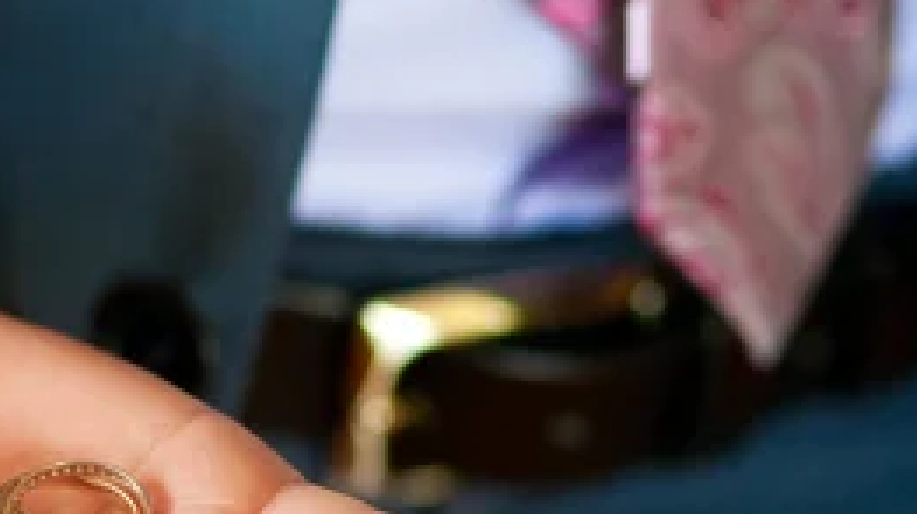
**Planning a pinch grasp on the gold belt buckle at (x=460, y=330): how wide is it?**
roughly 34 mm

**The gold belt buckle at (x=460, y=330): how long?**
roughly 58 mm

